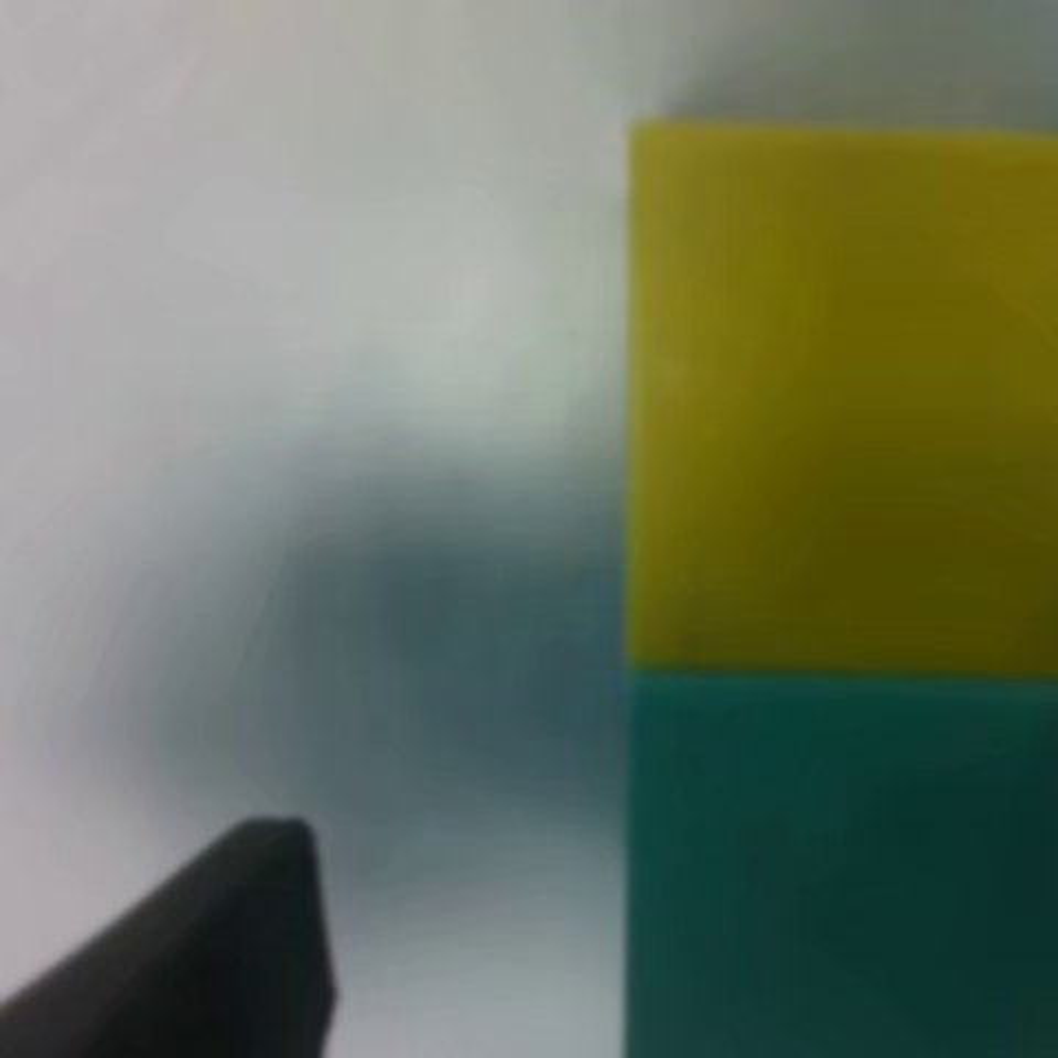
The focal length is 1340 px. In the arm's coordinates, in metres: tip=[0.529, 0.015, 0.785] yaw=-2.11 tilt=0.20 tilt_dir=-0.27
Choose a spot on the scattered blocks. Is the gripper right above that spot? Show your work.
Scattered blocks: at (893, 594)
Where the gripper would land: (737, 864)
Offset right in the image ≈ 0.011 m
Offset up in the image ≈ 0.028 m
Image right, in the arm's axes = (cos(yaw), sin(yaw)) = (cos(-2.11), sin(-2.11)) = (-0.513, -0.858)
Image up, in the arm's axes = (-sin(yaw), cos(yaw)) = (0.858, -0.513)
Move = offset right × image right + offset up × image up = 0.011 × (-0.513, -0.858) + 0.028 × (0.858, -0.513) = (0.018, -0.024) m
New position = tip + move = (0.529, 0.015) + (0.018, -0.024) = (0.547, -0.009) m
Length of the move = √(0.018² + (-0.024)²) = 0.030 m
Lined up (within 0.02 m)? 0.030 ≥ 0.02, so no
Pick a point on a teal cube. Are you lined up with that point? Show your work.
Teal cube: at (882, 873)
Where the gripper would land: (737, 864)
Offset right in the image ≈ 0.012 m
Offset up in the image ≈ 0.003 m
Image right, in the arm's axes = (cos(yaw), sin(yaw)) = (cos(-2.11), sin(-2.11)) = (-0.513, -0.858)
Image up, in the arm's axes = (-sin(yaw), cos(yaw)) = (0.858, -0.513)
Move = offset right × image right + offset up × image up = 0.012 × (-0.513, -0.858) + 0.003 × (0.858, -0.513) = (-0.004, -0.012) m
New position = tip + move = (0.529, 0.015) + (-0.004, -0.012) = (0.525, 0.003) m
Length of the move = √((-0.004)² + (-0.012)²) = 0.013 m
Lined up (within 0.02 m)? 0.013 < 0.02, so yes
